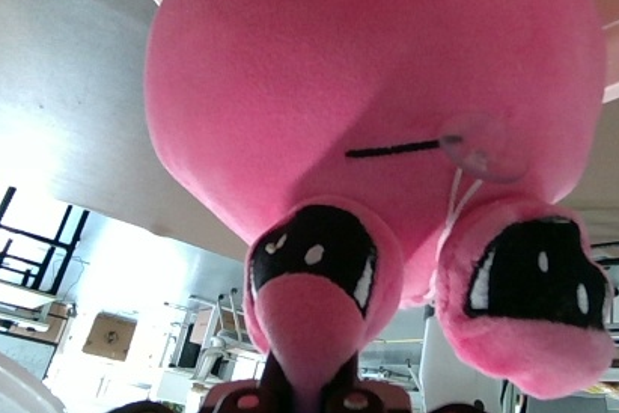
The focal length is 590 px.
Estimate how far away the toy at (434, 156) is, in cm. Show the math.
Real span: about 13.5 cm
Edge pixels: (201, 200), (594, 127)
Span in pixels = sqrt((594 - 201)^2 + (200 - 127)^2) = 400 px
Depth = focal length * real span / span in pixels = 590 * 13.5 / 400 = 19.9 cm
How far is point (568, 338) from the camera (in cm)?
15.4
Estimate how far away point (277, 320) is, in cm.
13.4
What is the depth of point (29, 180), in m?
1.105
